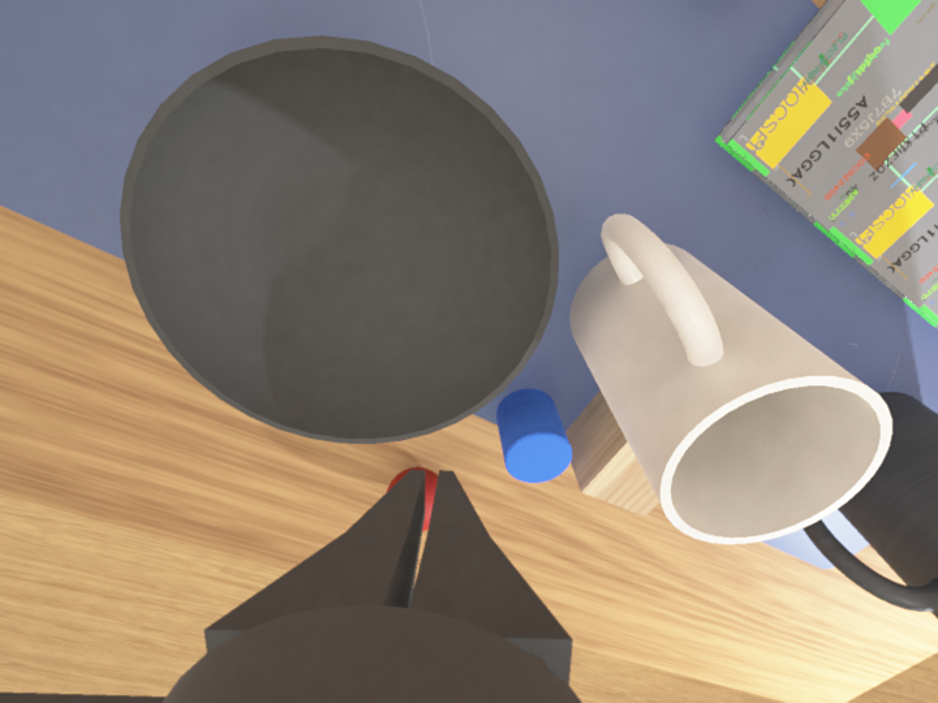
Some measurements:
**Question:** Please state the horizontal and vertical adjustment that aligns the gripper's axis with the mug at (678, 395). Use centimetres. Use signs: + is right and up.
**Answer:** [+7.1, +2.0]

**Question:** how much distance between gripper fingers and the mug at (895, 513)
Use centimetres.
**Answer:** 24.3

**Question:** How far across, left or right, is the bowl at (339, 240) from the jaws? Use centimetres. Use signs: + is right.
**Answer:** -4.6

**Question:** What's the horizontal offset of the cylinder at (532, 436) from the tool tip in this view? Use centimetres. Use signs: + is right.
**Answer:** +3.7

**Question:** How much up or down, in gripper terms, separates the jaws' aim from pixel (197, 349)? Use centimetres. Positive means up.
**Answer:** +2.2

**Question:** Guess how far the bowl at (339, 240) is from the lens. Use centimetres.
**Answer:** 20.1

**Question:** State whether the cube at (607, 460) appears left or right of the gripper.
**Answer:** right

